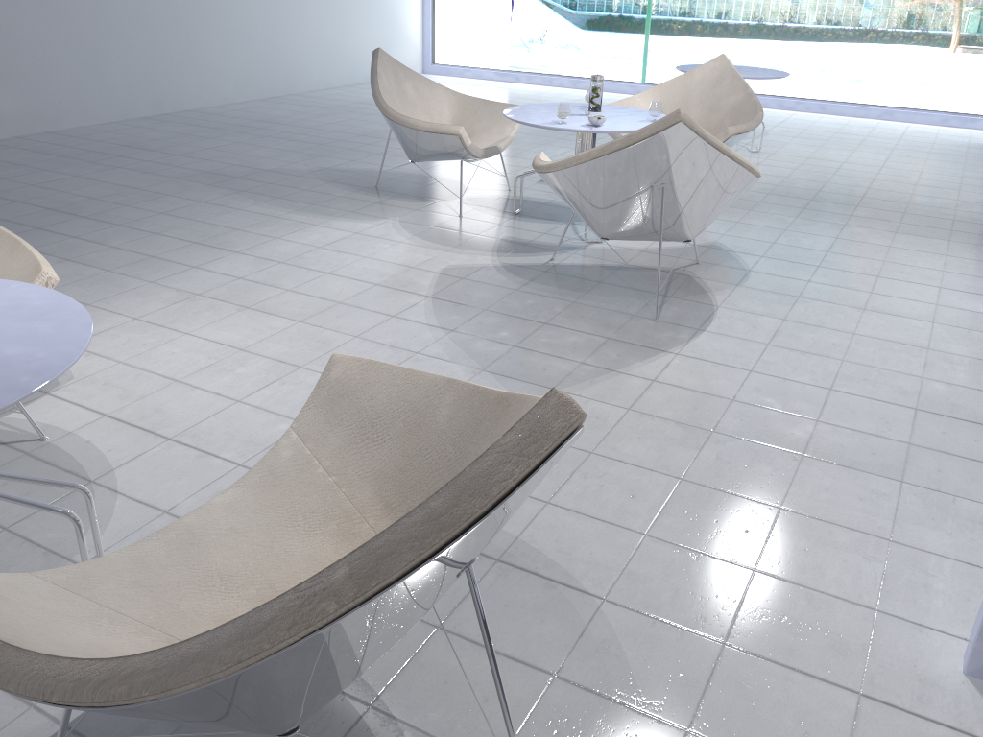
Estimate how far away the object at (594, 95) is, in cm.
411.4
